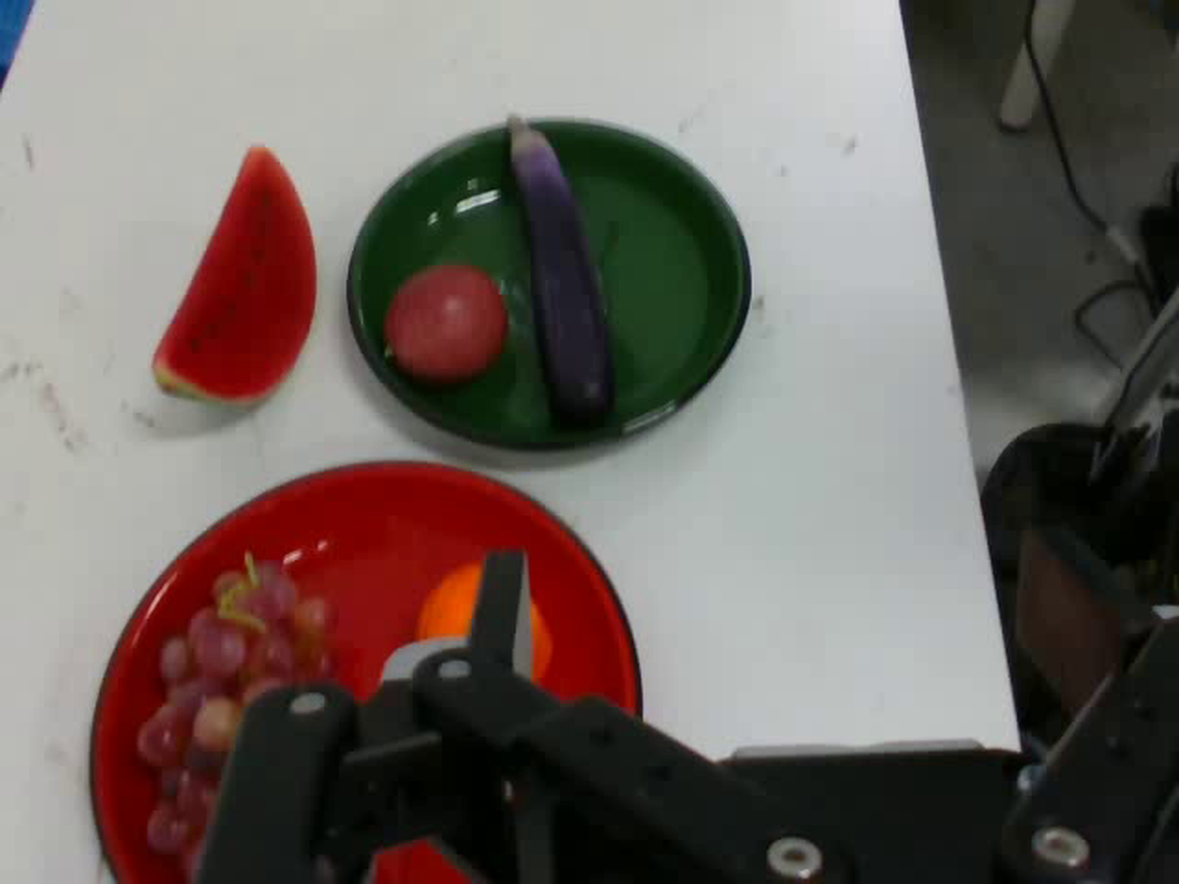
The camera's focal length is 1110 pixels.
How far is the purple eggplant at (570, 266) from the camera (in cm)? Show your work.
Physical span ≈ 3.3 cm
Edges: (534, 273), (594, 263)
Span in pixels = √((594 - 534)² + (273 - 263)²) = 61 px
Distance = focal length × physical span / span in pixels = 1110 × 3.3 / 61 = 60.0 cm
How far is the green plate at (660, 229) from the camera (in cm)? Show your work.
Physical span ≈ 21.9 cm
Edges: (349, 284), (748, 284)
Span in pixels = 748 - 349 = 399 px
Distance = focal length × physical span / span in pixels = 1110 × 21.9 / 399 = 60.9 cm
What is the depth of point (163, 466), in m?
0.584
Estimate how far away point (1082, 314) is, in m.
1.352
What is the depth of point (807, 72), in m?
0.715
